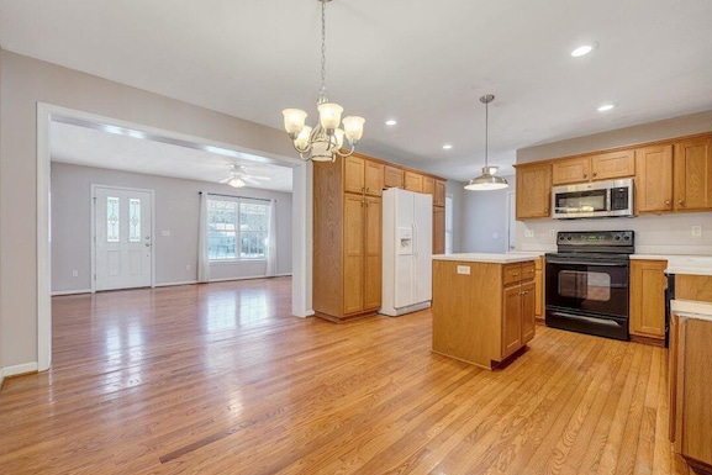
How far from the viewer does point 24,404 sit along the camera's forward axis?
2120 millimetres

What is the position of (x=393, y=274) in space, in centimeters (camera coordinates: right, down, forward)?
(53, 53, 459)

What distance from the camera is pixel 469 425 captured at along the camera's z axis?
1.92m

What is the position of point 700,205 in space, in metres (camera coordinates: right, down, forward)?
(3.68, -0.34, 3.48)

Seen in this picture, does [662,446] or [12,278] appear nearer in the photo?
[662,446]

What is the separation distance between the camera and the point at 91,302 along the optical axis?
5495mm

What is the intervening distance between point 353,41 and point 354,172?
6.51 ft

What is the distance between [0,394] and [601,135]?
6622 mm

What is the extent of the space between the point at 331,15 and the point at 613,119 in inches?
144

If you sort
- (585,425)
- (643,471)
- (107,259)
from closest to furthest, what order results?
(643,471), (585,425), (107,259)

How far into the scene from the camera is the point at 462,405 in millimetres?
2148

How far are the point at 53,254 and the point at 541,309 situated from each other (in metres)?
8.45

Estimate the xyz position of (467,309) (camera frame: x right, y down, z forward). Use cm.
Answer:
(100, 65, 290)

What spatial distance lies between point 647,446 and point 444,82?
3.02 m

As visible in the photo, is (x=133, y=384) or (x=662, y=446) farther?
(x=133, y=384)

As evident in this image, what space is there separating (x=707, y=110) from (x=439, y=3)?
12.1ft

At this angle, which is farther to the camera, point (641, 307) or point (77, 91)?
point (641, 307)

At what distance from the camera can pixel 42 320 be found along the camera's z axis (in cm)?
268

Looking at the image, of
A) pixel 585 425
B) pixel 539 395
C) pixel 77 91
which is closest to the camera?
pixel 585 425

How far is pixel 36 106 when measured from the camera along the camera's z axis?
2.69m

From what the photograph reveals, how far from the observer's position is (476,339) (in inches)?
111

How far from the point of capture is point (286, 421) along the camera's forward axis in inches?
76.5

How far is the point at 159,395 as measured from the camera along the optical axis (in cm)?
226
